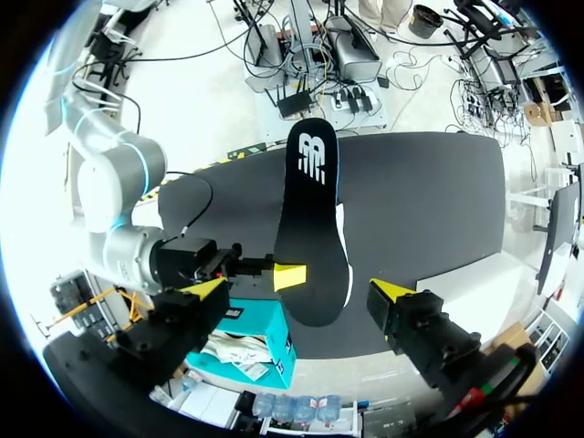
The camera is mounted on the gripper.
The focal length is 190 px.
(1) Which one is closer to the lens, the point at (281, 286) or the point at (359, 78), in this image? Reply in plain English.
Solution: Closer: the point at (281, 286)
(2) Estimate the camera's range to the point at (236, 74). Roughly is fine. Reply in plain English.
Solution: The depth is 45 in.
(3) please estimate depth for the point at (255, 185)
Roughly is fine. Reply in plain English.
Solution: About 19 in.
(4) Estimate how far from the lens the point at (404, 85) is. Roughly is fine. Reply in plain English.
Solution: 38 in or so.
